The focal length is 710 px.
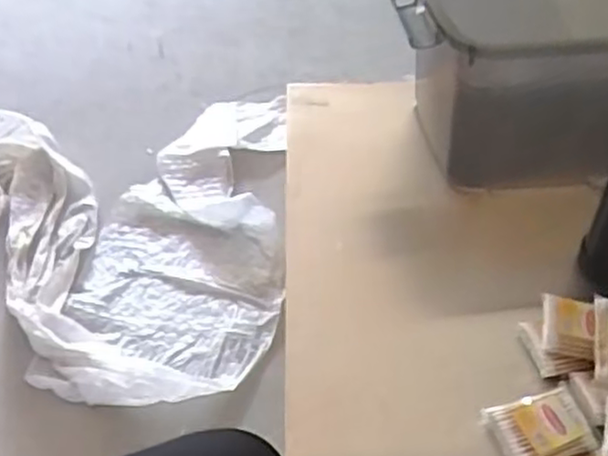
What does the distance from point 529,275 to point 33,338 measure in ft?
2.545

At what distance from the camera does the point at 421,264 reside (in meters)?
0.930

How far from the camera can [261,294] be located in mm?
1281

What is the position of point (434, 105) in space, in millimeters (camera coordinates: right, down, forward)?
(172, -162, 931)

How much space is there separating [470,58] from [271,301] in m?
0.690

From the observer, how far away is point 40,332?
1158 mm

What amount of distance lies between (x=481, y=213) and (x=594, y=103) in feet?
0.613

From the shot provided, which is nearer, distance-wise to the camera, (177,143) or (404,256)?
(404,256)

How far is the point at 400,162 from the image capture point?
1001mm

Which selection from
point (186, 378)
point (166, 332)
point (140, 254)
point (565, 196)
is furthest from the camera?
point (140, 254)

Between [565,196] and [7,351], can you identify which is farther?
[7,351]

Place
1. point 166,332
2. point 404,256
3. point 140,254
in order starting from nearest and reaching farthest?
point 404,256 → point 166,332 → point 140,254

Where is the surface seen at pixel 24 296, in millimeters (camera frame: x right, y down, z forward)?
(-470, 115, 1213)

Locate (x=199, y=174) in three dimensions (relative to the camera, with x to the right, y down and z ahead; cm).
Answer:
(-21.9, -11.3, 149.7)

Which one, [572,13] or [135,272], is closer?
[572,13]

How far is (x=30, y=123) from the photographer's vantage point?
1488 millimetres

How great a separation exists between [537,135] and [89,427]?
0.782m

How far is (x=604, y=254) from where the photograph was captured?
690mm

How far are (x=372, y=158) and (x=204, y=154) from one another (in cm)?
59.5

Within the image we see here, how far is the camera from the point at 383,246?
3.092ft

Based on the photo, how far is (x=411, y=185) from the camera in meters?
1.032

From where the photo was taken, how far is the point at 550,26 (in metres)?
0.973

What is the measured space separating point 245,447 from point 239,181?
37.89 inches
